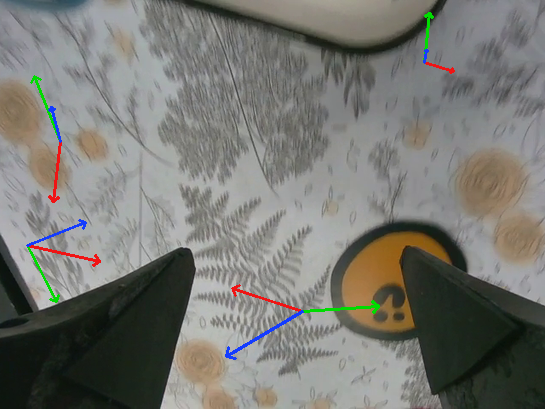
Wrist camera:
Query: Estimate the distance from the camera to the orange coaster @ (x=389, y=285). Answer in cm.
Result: 23.6
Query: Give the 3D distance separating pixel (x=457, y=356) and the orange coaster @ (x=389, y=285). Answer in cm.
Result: 14.6
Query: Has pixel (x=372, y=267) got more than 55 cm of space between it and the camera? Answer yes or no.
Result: No.
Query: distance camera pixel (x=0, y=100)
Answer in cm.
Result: 25.3
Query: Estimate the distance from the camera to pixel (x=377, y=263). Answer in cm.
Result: 23.4
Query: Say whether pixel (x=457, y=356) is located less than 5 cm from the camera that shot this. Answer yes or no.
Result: No.
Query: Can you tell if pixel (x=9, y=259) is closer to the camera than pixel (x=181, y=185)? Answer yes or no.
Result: No.
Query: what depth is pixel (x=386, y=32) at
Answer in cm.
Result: 18.9
